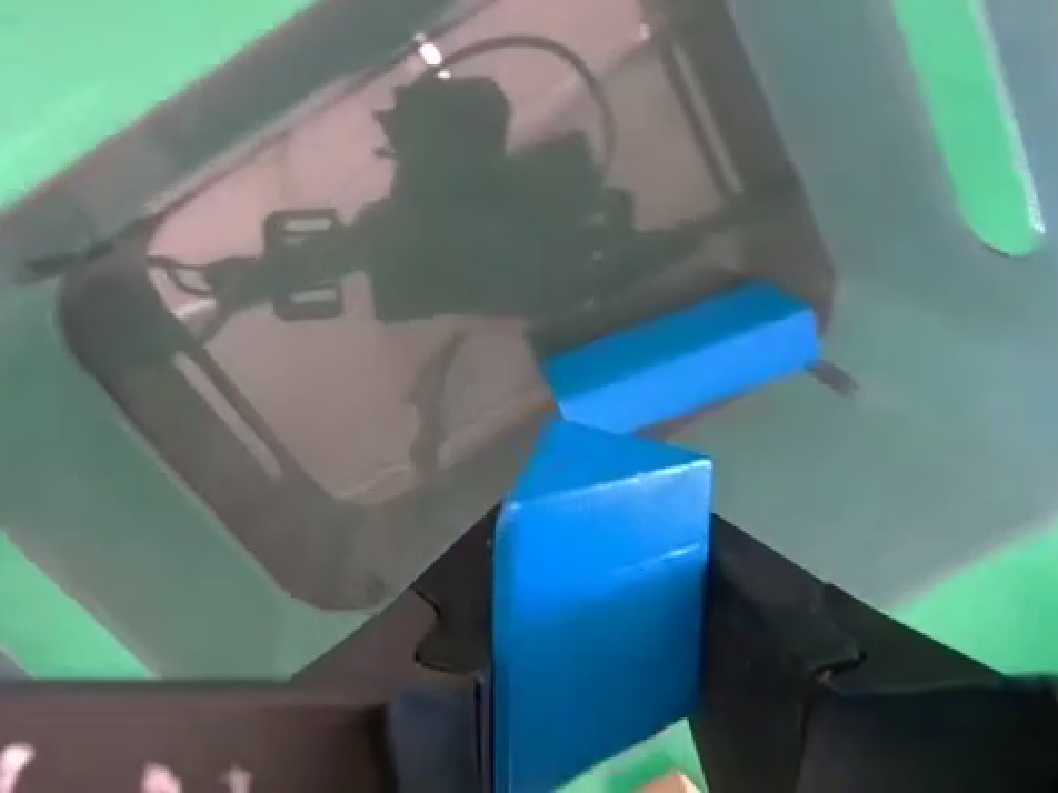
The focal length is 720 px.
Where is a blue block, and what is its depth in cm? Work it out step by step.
Location: (663, 369)
Edges: (560, 408), (811, 313)
Size in the image = √((811 - 560)² + (408 - 313)²) = 268 px
Physical size ≈ 6.7 cm
Depth = focal length × physical size / size in the image = 720 × 6.7 / 268 = 18.0 cm
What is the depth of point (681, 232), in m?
0.190
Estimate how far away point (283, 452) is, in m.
0.198
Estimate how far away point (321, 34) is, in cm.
16.1
